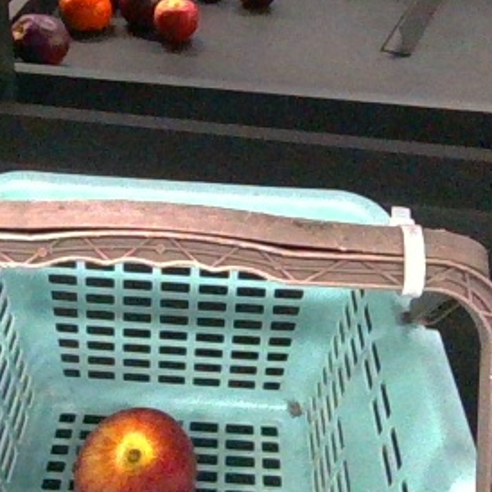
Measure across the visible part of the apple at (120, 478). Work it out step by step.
Real span: about 7.6 cm
Endpoints: (74, 478), (196, 478)
Span in pixels = 196 - 74 = 122 px
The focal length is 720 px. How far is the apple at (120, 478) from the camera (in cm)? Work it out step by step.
Depth = focal length * real span / span in pixels = 720 * 7.6 / 122 = 44.9 cm
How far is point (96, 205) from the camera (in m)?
0.267
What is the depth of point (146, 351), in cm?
53.7
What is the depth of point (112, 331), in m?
0.532
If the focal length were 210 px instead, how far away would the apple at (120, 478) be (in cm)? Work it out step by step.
Depth = focal length * real span / span in pixels = 210 * 7.6 / 122 = 13.1 cm
